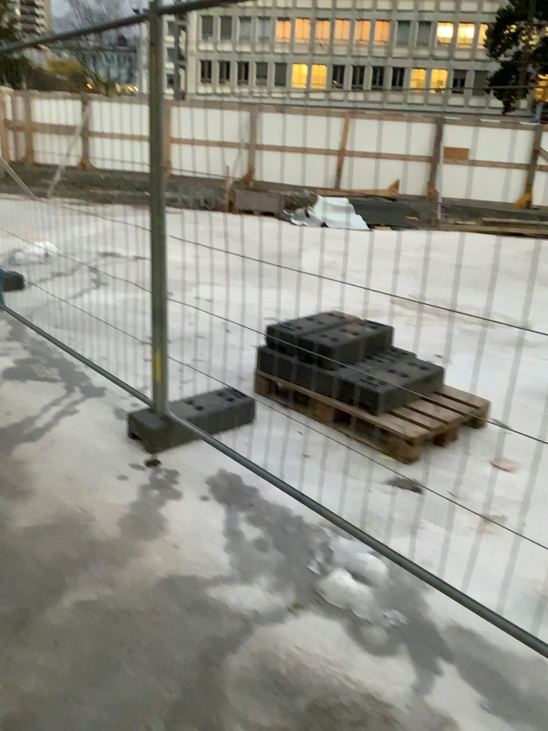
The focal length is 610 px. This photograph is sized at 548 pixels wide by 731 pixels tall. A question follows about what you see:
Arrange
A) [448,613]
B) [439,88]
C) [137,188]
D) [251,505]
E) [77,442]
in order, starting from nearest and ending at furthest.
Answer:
[439,88] < [448,613] < [251,505] < [137,188] < [77,442]

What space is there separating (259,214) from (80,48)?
157cm

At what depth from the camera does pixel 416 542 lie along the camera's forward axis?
242cm

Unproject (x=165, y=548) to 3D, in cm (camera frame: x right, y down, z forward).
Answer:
(-40, 72, 228)

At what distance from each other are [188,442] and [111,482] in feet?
1.61

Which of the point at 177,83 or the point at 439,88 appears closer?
the point at 439,88

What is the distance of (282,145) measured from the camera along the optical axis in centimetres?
212

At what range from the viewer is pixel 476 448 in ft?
10.7

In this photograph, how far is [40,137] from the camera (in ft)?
11.9

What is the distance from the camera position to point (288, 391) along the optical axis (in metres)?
3.48

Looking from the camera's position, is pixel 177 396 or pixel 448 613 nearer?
pixel 448 613

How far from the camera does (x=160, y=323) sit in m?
2.87

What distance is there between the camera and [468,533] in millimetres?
2496

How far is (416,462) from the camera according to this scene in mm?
3049

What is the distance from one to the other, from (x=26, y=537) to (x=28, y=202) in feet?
7.61

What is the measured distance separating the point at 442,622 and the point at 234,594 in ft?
2.29

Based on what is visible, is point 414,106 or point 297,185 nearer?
point 414,106

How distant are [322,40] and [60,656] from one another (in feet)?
6.66

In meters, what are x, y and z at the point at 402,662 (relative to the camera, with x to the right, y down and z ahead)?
(0.39, 0.92, 1.82)

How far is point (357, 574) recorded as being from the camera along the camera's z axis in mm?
2189

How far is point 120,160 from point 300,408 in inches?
63.7

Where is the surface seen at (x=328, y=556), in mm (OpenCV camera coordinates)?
(208, 748, 2273)

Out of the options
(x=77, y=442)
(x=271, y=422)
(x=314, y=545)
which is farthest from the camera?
(x=271, y=422)
